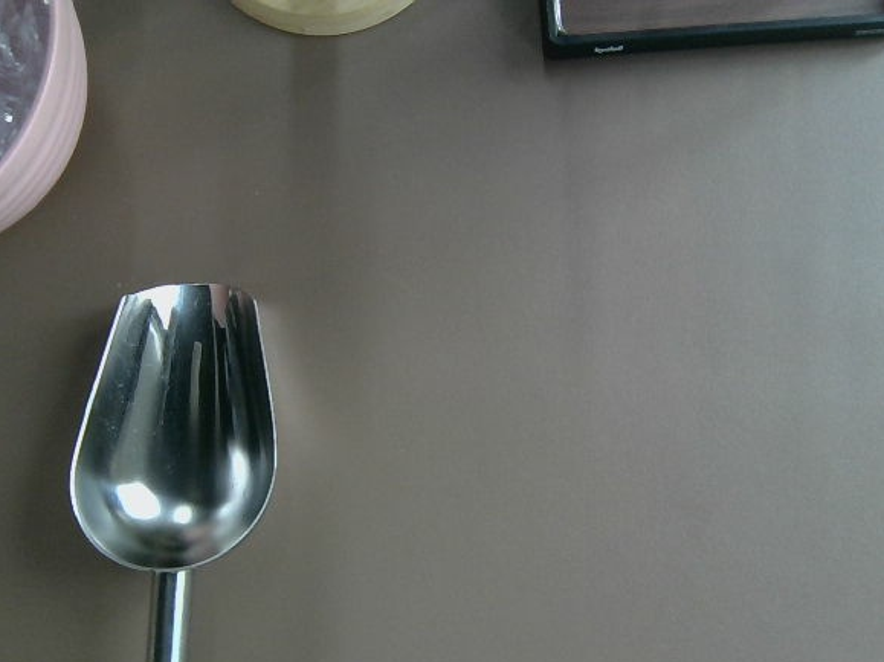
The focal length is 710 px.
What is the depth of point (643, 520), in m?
0.38
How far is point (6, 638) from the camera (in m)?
0.37
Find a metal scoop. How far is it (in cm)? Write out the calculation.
Location: (179, 427)
Endpoints: (69, 481), (253, 525)
Span in pixels = √((253 − 69)² + (525 − 481)²) = 189 px
Real span ≈ 9.1 cm
Distance = focal length × real span ÷ span in pixels = 710 × 9.1 ÷ 189 = 34.2 cm
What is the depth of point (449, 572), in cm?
37.8
